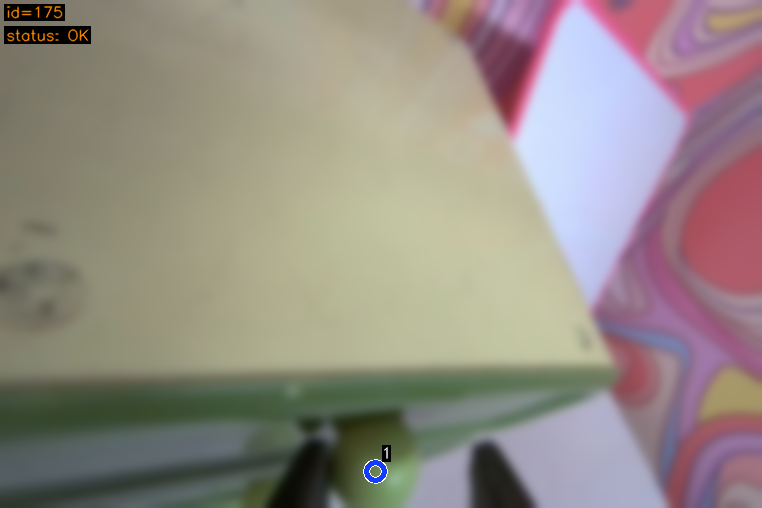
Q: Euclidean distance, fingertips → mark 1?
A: 0.5 in
